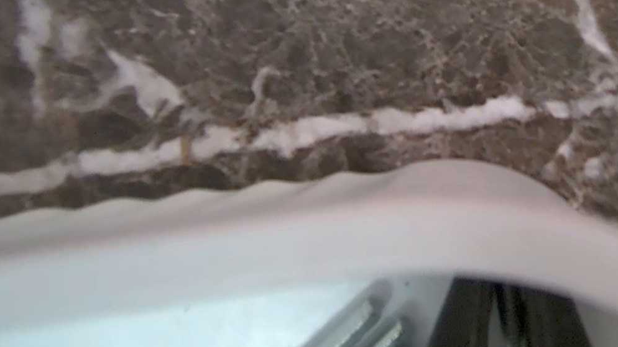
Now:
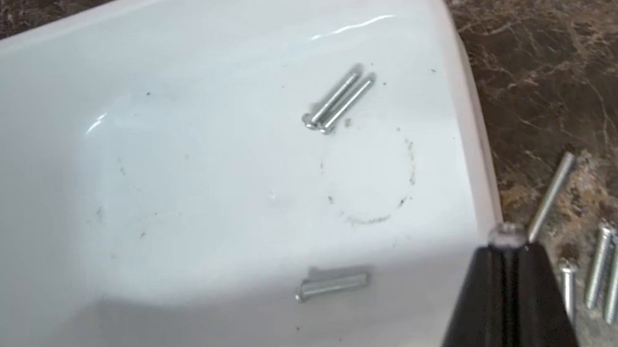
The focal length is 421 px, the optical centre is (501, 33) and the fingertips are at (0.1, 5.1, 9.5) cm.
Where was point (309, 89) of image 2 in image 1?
[268, 331]
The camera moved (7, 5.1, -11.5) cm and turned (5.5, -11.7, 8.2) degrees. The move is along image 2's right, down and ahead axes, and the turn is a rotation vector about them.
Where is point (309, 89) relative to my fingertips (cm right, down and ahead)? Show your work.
In image 1: (268, 331)
Lens distortion: small
Without the rotation = (268, 331) rotated by (-5.5, 11.7, -8.2) degrees = (403, 394)
Shift in y = 394 − 89 = 305 px
Pixels from centre = 394 − 33 = 361 px
Depth = (focal length × move down − pixels from centre × move ahead) / shift = (421 × 5.1 − 361 × (-11.5)) / 305 = (2147.1 − (-4151.5)) / 305 = 6298.6 / 305 = 20.7 cm
Right of the camera ≈ -9.5 cm
Down from the camera ≈ 2.6 cm
Offset = (right, down, depth) − fingertips = (-9.5, 2.6, 20.7) − (0.1, 5.1, 9.5) = (-9.6, -2.5, 11.2) cm
Between the fingers? no
